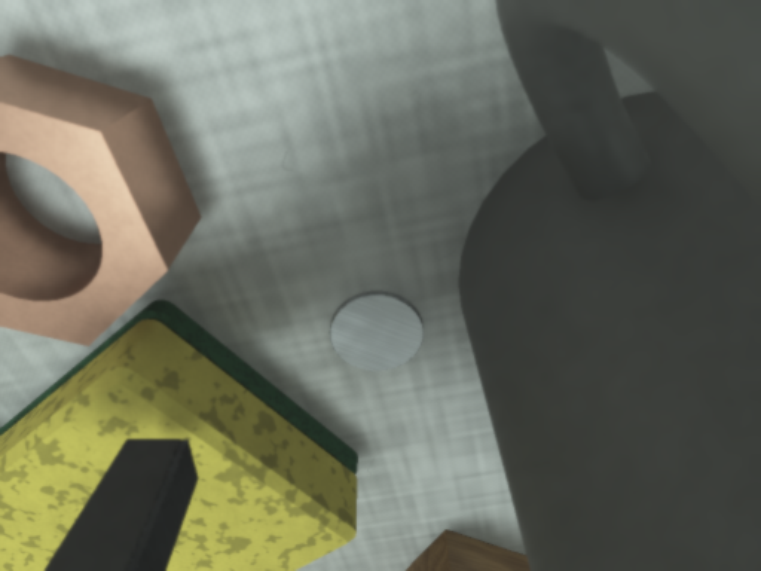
The end-effector-frame vertical offset from the gripper line to the coin comes out to 0.1 inches up.
The along-axis distance from the fingertips to the coin works out to 1.2 inches.
In the camera picture, the jaws need to travel toward the spot at (244,503) by going down.
Distance from the claw tips to the sponge near (232,426) is estimated at 1.4 inches.
The straight-line distance between the gripper tips and the nut is 2.4 inches.
